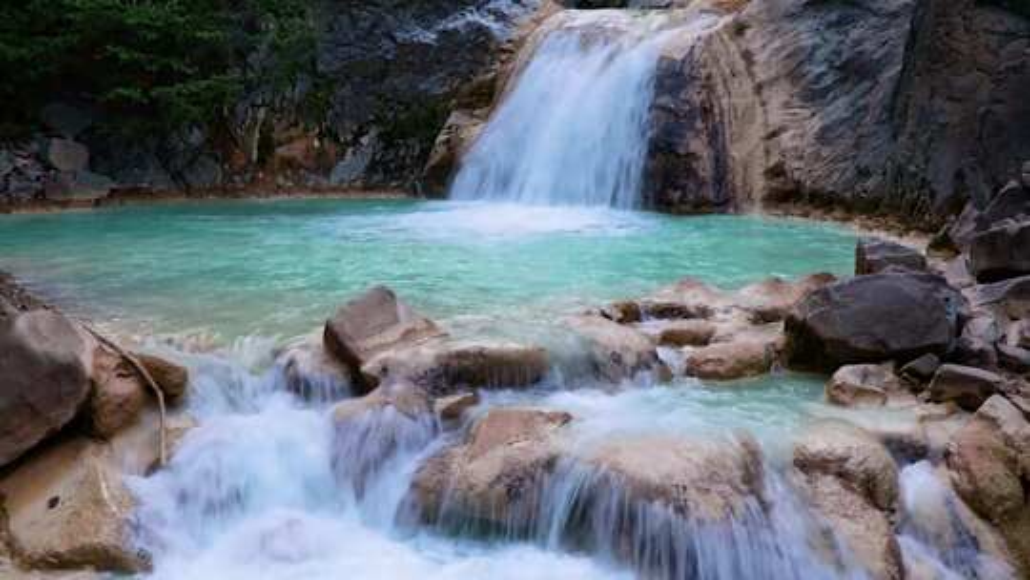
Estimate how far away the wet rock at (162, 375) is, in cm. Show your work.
Edges: (139, 352), (175, 405)
True size ≈ 31.6 cm
Size in pixels = √((175 − 139)² + (405 − 352)²) = 64 px
Focal length ≈ 910 px
Depth = focal length × true size / size in pixels = 910 × 31.6 / 64 = 449.3 cm
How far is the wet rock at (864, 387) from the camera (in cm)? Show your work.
Edges: (825, 391), (903, 388)
True size ≈ 39.2 cm
Size in pixels = √((903 − 825)² + (391 − 388)²) = 78 px
Depth = focal length × true size / size in pixels = 910 × 39.2 / 78 = 457.3 cm
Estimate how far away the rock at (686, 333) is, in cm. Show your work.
Edges: (658, 334), (715, 333)
True size ≈ 34.2 cm
Size in pixels = √((715 − 658)² + (334 − 333)²) = 57 px
Depth = focal length × true size / size in pixels = 910 × 34.2 / 57 = 546.0 cm
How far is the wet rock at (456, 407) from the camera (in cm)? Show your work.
Edges: (434, 409), (479, 400)
True size ≈ 22.6 cm
Size in pixels = √((479 − 434)² + (409 − 400)²) = 46 px
Depth = focal length × true size / size in pixels = 910 × 22.6 / 46 = 447.1 cm
